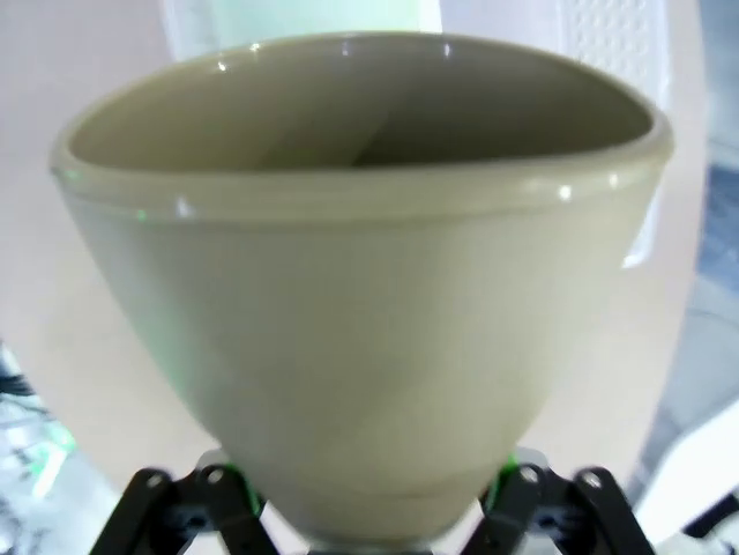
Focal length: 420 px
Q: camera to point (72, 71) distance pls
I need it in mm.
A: 168
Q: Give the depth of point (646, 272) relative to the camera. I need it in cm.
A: 30.3
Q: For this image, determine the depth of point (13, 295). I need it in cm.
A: 21.7
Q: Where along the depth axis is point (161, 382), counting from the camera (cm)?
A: 27.1
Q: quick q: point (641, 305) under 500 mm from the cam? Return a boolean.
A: true
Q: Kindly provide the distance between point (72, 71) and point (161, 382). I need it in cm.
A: 21.5
